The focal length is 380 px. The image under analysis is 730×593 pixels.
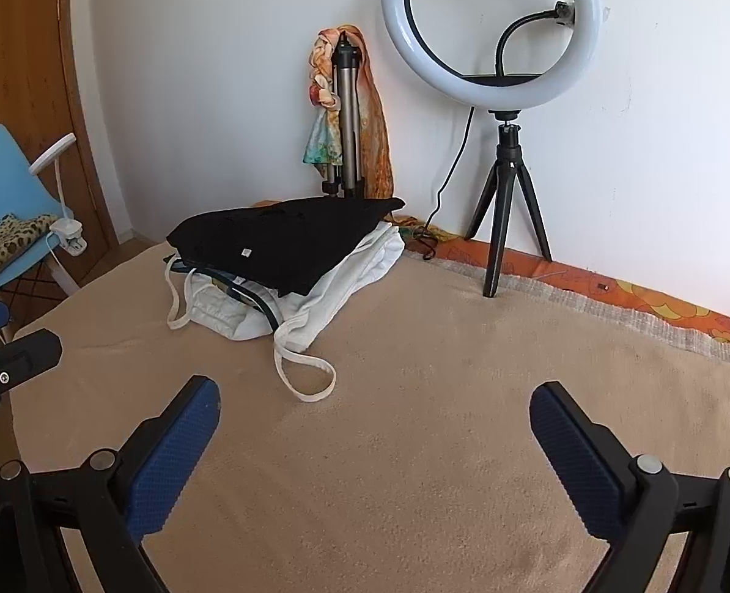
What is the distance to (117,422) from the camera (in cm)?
30.5

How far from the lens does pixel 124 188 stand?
1.442 meters

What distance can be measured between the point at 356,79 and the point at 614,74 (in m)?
0.366

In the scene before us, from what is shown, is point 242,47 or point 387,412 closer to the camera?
point 387,412

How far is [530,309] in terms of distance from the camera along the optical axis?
40.2 centimetres

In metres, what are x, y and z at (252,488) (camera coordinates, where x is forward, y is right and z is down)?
(0.254, -0.087, 0.148)

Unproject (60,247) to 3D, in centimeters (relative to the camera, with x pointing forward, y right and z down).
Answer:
(66.2, -71.2, -10.2)

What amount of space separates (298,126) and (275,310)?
0.442 m

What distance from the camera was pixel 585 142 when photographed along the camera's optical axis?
0.385 meters

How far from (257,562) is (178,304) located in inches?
13.78

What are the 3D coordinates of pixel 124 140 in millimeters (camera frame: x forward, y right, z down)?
(1219, -992, -619)

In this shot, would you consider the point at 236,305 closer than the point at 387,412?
No

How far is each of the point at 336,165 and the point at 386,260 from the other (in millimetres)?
209

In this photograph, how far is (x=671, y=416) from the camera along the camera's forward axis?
249 mm

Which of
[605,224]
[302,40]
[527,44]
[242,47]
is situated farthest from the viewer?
[242,47]

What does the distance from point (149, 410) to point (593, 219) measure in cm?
57.3

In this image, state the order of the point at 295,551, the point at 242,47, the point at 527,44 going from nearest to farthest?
the point at 295,551
the point at 527,44
the point at 242,47

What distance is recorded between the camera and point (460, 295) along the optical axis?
437 mm

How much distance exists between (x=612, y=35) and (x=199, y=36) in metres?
0.853

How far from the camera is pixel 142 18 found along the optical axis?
769mm

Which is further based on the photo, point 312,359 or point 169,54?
point 169,54

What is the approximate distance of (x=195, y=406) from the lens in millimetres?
91

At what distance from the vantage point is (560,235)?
1.550 ft
